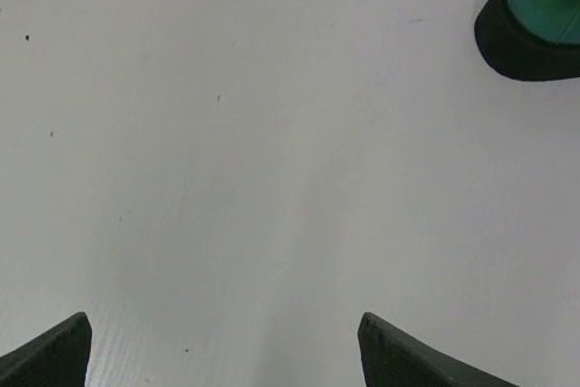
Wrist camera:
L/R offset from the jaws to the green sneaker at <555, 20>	Right: 20.8 centimeters.
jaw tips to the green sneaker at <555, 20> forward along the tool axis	22.5 centimeters.
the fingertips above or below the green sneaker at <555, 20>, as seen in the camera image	Below.
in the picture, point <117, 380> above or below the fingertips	Below.
